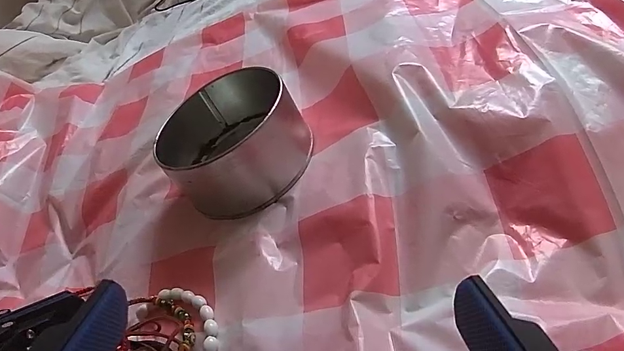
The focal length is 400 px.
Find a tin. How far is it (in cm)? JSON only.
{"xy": [234, 156], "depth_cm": 22.4}
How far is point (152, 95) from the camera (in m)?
0.410
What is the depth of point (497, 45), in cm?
22.7
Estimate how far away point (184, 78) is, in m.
0.402
